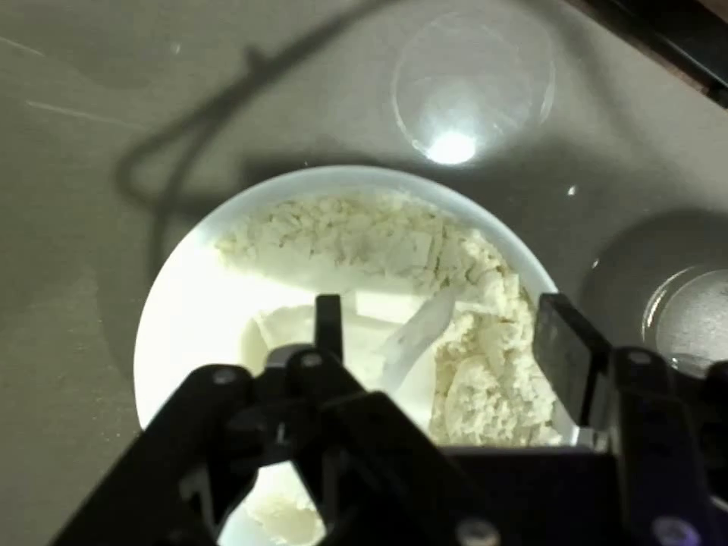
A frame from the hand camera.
Seen from the camera, the spot at pixel [689, 89] lies further off than the scoop near [418, 333] by about 55 millimetres.
Between the spot at pixel [415, 404] and the spot at pixel [4, 281], the nearer to the camera turns out to be the spot at pixel [415, 404].
The camera is separated from the spot at pixel [721, 422] by 117 millimetres.
The distance between the camera and the spot at pixel [387, 275] comes out to 199 millimetres.
Comparing the spot at pixel [112, 233] and the spot at pixel [299, 308], the smaller distance from the camera belongs to the spot at pixel [299, 308].
A straight line from the spot at pixel [387, 275] to the scoop near [418, 333] would be 24 millimetres long.
